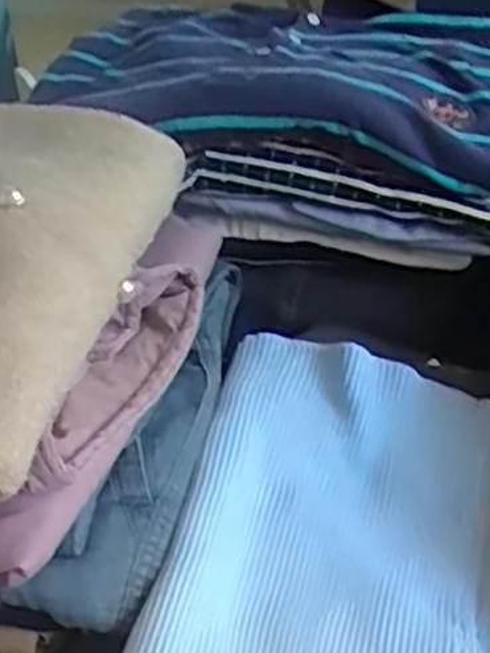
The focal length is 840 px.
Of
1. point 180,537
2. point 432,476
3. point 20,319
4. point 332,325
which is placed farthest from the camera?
point 332,325

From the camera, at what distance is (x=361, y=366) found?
51.7cm

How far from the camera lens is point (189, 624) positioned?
0.39 metres

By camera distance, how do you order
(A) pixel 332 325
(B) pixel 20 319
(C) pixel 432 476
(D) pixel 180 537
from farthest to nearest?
(A) pixel 332 325, (C) pixel 432 476, (D) pixel 180 537, (B) pixel 20 319

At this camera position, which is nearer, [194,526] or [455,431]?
[194,526]

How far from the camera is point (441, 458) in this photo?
493 mm

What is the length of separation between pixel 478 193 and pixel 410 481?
18.3cm

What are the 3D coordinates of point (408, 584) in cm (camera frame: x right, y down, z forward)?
(8.6, 13.5, 43.0)

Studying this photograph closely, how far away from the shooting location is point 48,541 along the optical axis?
377mm

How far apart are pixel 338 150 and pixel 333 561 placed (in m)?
0.26

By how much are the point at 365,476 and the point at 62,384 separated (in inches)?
7.82

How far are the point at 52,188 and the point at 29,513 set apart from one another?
17.6cm

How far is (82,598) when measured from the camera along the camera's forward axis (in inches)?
15.54

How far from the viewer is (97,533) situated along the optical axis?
0.41 m

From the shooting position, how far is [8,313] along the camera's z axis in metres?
0.38

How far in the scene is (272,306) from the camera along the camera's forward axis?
0.60m

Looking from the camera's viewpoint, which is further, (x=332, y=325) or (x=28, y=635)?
(x=332, y=325)

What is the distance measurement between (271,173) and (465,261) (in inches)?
5.61

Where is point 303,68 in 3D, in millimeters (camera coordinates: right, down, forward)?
(38, -169, 562)

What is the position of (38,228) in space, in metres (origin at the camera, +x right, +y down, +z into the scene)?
(-0.101, -0.048, 0.411)

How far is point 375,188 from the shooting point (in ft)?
1.78

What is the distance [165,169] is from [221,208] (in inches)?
3.16

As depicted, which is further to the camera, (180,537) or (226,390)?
(226,390)
